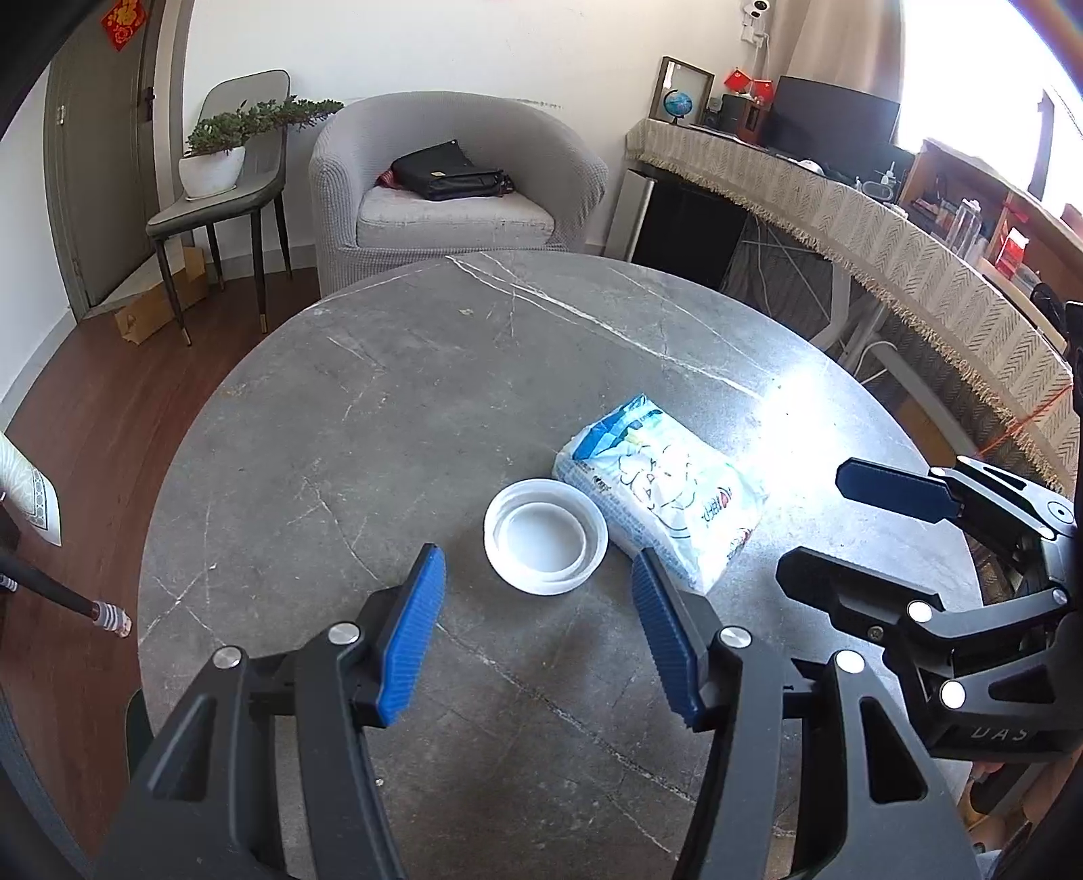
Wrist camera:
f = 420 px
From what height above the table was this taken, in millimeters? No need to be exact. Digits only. 123
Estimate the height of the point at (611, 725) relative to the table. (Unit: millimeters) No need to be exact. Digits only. 0
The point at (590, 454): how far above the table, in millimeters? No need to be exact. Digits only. 18
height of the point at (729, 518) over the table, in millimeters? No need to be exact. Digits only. 18
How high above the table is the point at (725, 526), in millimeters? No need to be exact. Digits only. 18
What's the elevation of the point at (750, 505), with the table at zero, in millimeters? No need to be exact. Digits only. 19
